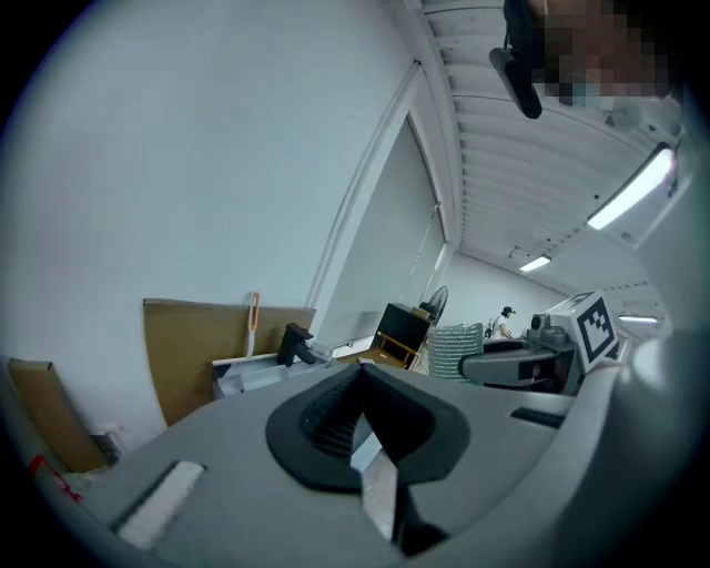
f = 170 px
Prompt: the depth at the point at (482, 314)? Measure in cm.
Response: 382.0 cm.

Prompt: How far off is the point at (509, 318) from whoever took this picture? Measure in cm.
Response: 271.5 cm.

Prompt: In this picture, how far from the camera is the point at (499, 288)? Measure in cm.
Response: 367.7 cm.

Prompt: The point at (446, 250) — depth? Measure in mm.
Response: 3897 mm.

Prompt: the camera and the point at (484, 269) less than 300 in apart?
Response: Yes.

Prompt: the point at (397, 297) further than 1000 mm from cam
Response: Yes.

